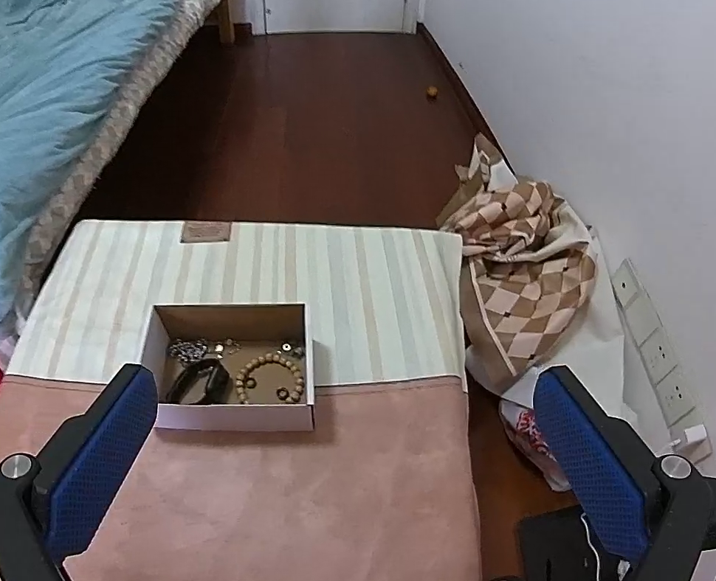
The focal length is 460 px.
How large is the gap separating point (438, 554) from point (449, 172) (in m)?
1.307

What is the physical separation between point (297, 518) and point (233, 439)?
0.359 feet

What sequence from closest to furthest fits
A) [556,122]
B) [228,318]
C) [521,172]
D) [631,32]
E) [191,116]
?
[228,318], [631,32], [556,122], [521,172], [191,116]

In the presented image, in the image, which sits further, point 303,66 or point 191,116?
point 303,66

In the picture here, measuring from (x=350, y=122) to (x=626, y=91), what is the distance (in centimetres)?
111.4

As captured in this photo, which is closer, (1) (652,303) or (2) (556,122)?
(1) (652,303)

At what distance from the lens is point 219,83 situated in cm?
184.0

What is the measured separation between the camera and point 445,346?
1.786 feet

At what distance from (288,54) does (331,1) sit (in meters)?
0.451

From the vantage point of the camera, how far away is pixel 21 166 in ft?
1.814

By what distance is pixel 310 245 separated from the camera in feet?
2.082

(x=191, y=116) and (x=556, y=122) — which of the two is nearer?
(x=556, y=122)

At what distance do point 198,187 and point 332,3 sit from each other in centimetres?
150.1

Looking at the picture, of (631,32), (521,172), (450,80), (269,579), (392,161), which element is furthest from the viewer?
(450,80)

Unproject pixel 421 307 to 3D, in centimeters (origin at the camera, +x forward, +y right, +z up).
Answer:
(58.0, 8.1, -2.2)

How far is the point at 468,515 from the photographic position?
41.8 centimetres

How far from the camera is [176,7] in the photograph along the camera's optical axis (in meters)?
1.169

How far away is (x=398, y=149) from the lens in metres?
1.563

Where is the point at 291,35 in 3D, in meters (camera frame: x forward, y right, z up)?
(2.238, -0.370, 1.414)

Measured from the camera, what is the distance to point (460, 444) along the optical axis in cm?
46.8

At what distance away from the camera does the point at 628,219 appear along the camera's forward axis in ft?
2.669

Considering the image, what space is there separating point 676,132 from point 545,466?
26.39 inches

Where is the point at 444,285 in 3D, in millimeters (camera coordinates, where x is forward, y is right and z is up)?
(605, 116, 5)
